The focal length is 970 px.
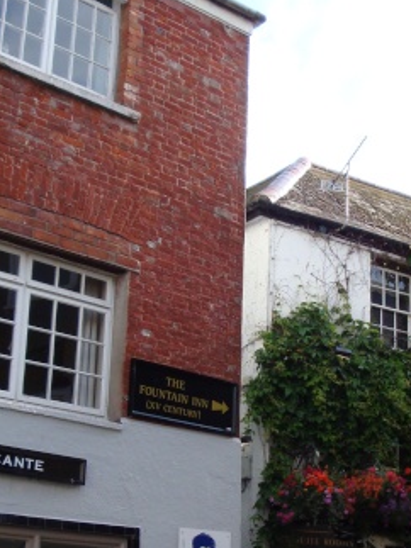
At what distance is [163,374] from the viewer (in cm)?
982

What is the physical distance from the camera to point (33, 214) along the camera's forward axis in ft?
31.2

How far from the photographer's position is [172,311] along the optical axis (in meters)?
10.2

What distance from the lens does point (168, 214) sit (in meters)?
10.5

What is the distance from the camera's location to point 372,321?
46.2 feet

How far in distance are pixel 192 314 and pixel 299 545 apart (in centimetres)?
373

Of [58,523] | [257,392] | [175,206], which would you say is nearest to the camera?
[58,523]

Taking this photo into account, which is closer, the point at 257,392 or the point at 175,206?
the point at 175,206

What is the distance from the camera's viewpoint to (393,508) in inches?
475

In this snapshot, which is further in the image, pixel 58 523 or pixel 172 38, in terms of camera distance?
pixel 172 38

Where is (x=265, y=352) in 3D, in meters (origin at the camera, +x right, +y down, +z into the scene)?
(0.78, 1.01, 12.66)

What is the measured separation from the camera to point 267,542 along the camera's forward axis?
12.0 meters

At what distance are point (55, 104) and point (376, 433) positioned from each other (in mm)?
5938

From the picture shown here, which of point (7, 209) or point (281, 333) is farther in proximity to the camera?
point (281, 333)

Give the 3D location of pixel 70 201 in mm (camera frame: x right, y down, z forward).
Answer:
(-1287, -683, 9795)

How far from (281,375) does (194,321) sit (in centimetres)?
269

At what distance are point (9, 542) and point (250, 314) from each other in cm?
555

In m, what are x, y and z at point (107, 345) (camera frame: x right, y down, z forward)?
(-0.96, 0.72, 9.83)

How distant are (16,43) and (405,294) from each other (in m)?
7.01

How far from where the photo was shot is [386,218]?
1579cm

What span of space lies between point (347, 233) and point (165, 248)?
455 centimetres

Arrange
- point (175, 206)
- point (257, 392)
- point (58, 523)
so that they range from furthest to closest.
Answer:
point (257, 392) → point (175, 206) → point (58, 523)

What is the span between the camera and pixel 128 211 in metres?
10.2
